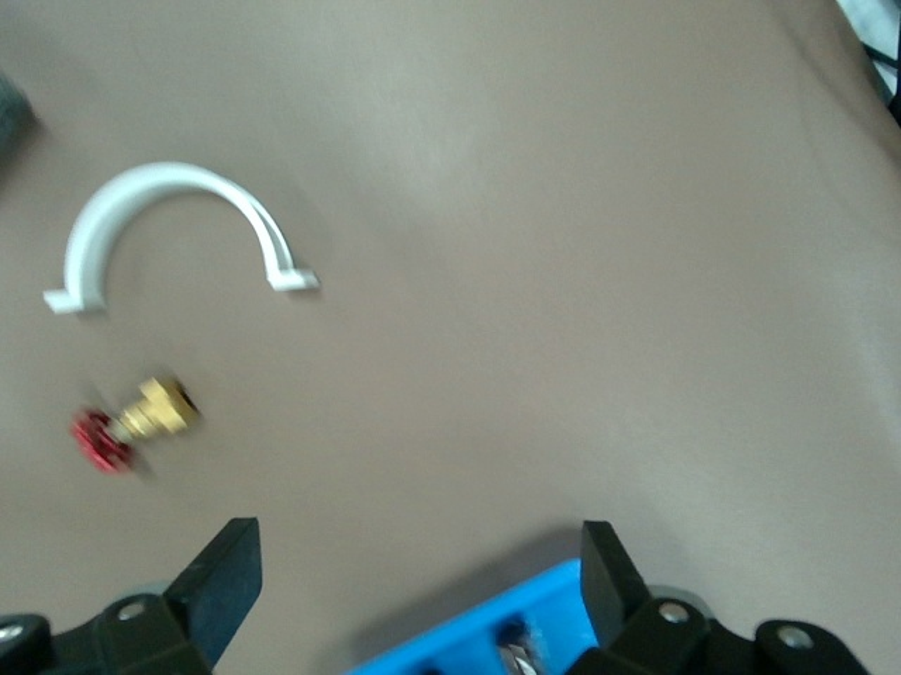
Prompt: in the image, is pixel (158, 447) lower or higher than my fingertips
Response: higher

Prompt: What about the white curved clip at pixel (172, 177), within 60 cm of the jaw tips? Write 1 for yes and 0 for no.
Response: 1

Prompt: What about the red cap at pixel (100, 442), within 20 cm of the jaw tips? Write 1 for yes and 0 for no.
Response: 0

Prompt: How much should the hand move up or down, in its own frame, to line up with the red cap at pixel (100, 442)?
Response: down: 3.0 cm

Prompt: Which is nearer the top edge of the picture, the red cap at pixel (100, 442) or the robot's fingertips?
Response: the red cap at pixel (100, 442)

